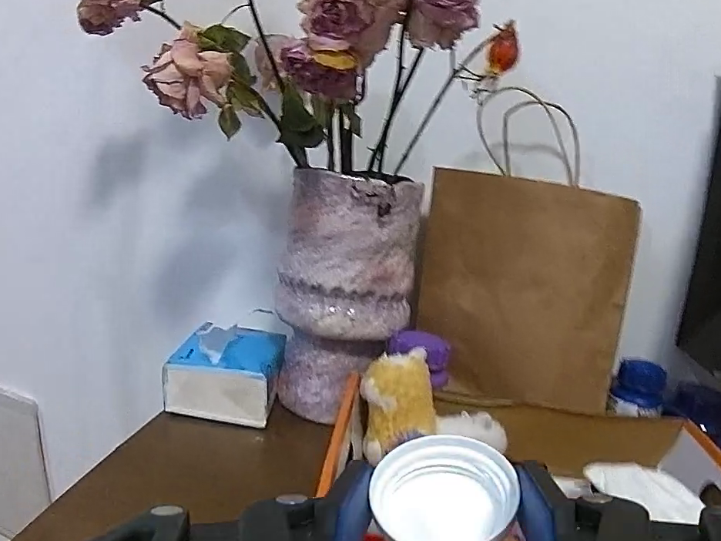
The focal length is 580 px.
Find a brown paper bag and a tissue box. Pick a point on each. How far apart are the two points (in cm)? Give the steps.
Brown paper bag: at (525, 266), depth ≈ 52.8 cm
Tissue box: at (221, 377), depth ≈ 49.0 cm
Difference across the image ≈ 29.4 cm
Depth difference = 52.8 - 49.0 = 3.8 cm
Distance = √(difference across the image² + depth difference²) = √(29.4² + 3.8²) = 29.6 cm
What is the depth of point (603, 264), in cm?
52.3
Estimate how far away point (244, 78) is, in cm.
45.5
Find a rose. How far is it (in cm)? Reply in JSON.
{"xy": [187, 74], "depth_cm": 36.5}
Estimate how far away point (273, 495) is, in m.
0.415
